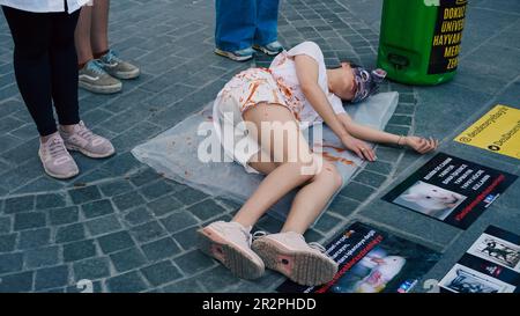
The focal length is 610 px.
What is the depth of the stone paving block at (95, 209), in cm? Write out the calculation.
Edges: (83, 211), (112, 205)
Actual size ≈ 13.1 cm
Apparent size = sqrt((112 - 83)^2 + (211 - 205)^2) = 30 px
Distance from the camera = focal length * actual size / apparent size = 610 * 13.1 / 30 = 266.4 cm
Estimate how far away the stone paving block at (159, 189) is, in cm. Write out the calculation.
Edges: (142, 193), (171, 185)
Actual size ≈ 14.0 cm
Apparent size = sqrt((171 - 142)^2 + (193 - 185)^2) = 30 px
Distance from the camera = focal length * actual size / apparent size = 610 * 14.0 / 30 = 284.7 cm
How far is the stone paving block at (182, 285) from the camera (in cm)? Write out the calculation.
Edges: (163, 289), (206, 288)
Actual size ≈ 16.0 cm
Apparent size = sqrt((206 - 163)^2 + (289 - 288)^2) = 43 px
Distance from the camera = focal length * actual size / apparent size = 610 * 16.0 / 43 = 227.0 cm
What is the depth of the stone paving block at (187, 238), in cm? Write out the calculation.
Edges: (173, 237), (198, 237)
Actual size ≈ 10.5 cm
Apparent size = 198 - 173 = 25 px
Distance from the camera = focal length * actual size / apparent size = 610 * 10.5 / 25 = 256.2 cm
